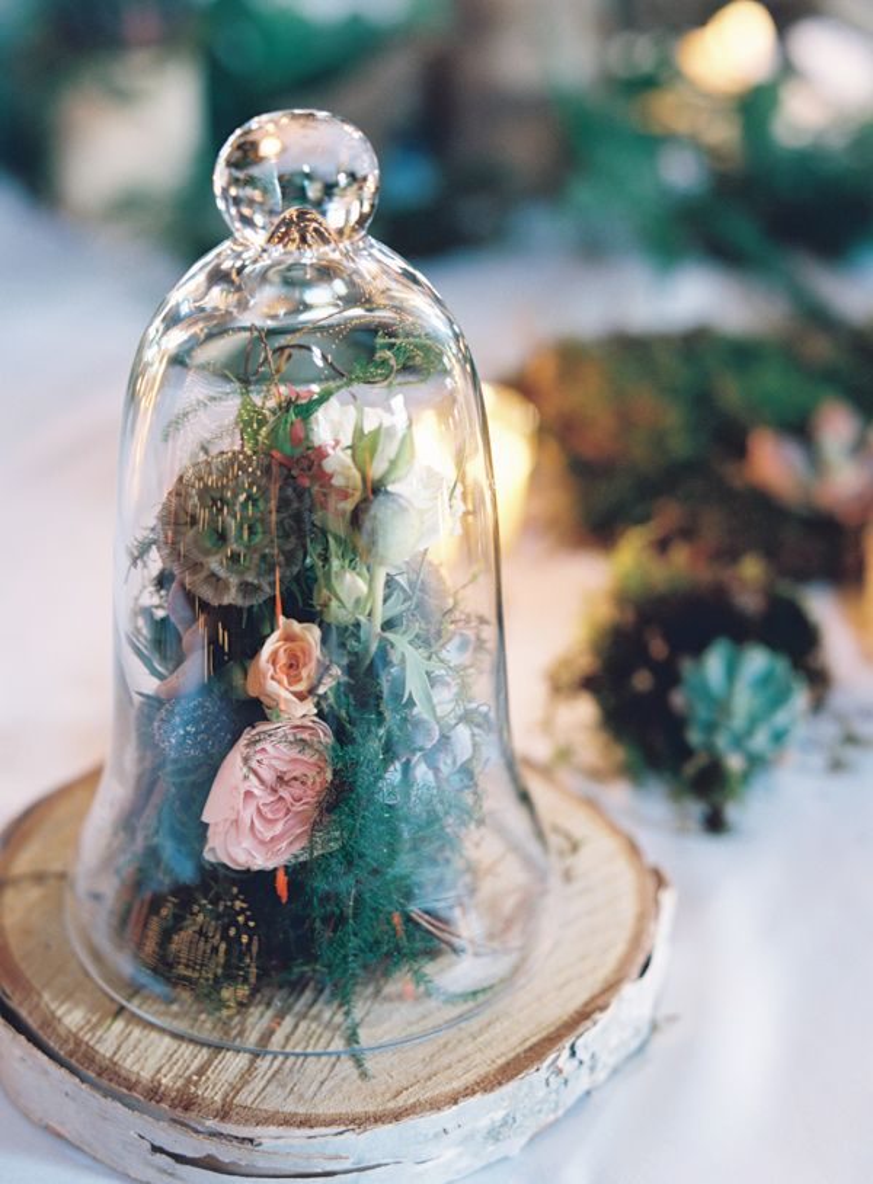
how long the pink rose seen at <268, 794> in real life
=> 4.2 centimetres
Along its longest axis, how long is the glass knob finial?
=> 4.1 centimetres
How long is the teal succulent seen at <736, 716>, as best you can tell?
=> 6.2 centimetres
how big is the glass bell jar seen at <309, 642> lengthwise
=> 24.0 centimetres
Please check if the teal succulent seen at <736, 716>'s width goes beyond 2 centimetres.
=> yes
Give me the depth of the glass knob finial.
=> 51.6 centimetres
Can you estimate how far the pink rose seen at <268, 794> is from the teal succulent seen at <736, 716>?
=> 21.7 centimetres
